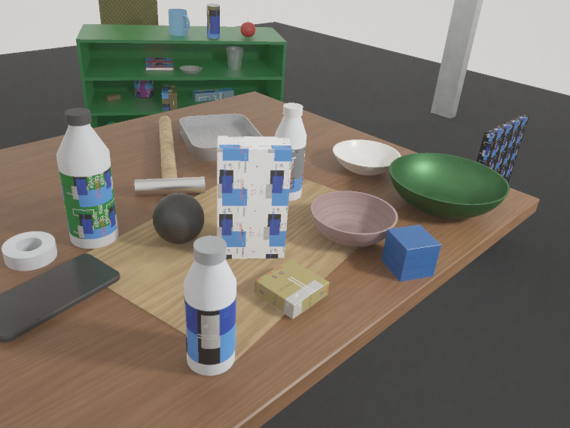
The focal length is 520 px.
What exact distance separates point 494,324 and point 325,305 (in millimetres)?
1464

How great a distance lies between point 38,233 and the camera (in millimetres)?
691

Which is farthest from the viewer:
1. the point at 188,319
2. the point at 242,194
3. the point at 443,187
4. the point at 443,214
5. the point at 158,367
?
the point at 443,187

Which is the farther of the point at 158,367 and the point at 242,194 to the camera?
the point at 242,194

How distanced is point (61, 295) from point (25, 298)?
1.50 inches

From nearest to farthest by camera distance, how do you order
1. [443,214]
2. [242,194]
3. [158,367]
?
[158,367] → [242,194] → [443,214]

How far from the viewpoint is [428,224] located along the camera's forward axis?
2.679 ft

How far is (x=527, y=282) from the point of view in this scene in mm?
2117

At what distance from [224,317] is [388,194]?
489 millimetres

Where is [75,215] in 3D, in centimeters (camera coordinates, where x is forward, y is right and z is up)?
(67.5, -27.2, -0.1)

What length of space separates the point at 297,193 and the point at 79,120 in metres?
0.360

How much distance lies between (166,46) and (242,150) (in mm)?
1967

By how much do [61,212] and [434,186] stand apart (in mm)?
618

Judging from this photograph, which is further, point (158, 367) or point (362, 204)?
point (362, 204)

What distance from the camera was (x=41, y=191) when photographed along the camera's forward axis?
82.8 centimetres

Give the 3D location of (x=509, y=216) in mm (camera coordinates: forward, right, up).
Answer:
(857, 368, -4)

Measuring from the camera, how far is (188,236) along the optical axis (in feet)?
2.284

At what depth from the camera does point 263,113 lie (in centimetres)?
121.5

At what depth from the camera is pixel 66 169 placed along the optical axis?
64.2 cm

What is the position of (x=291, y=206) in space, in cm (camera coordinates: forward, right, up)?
(83.5, 1.1, 1.1)

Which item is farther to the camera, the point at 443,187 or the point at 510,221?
the point at 443,187

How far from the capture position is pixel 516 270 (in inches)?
86.06

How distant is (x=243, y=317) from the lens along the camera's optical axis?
0.602m
